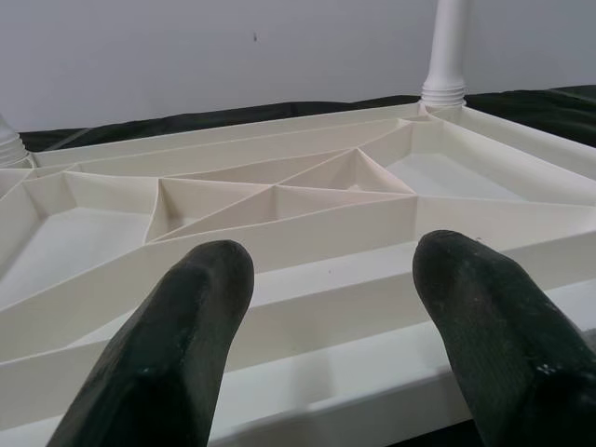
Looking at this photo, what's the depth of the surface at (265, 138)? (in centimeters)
Roughly 36.1 cm from the viewpoint.
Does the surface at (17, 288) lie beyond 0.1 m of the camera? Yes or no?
Yes.
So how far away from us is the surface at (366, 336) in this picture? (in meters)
Approximately 0.169 m.
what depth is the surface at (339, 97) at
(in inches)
24.6 in from the camera.
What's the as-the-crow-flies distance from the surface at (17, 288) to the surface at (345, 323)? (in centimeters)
Approximately 19.4 cm.
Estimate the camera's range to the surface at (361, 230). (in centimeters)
About 23.9 cm from the camera.
